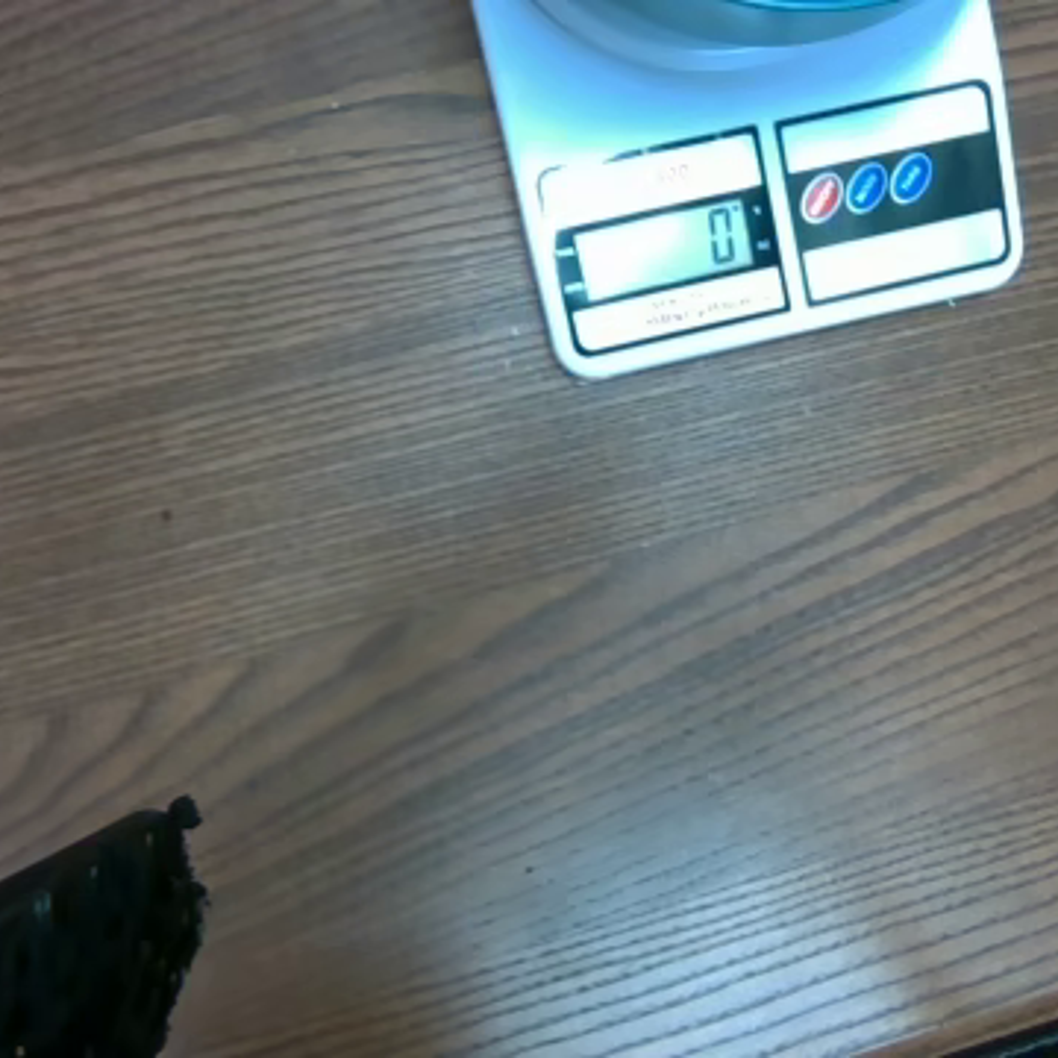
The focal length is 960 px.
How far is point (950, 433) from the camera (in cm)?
32.2
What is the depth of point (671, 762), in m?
0.323
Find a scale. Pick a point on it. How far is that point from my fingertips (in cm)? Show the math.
Where the fingertips would meet: at (655, 868), depth ≈ 9.5 cm
Scale: at (768, 195), depth ≈ 29.0 cm
Forward = object depth − fingertip depth = 29.0 − 9.5 = 19.5 cm
Right of the fingertips ≈ 3.2 cm
Down from the fingertips ≈ -13.6 cm
Straight-line distance = √(forward² + right² + down²) = √(19.5² + 3.2² + (-13.6)²) = 24.0 cm
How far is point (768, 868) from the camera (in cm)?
33.0
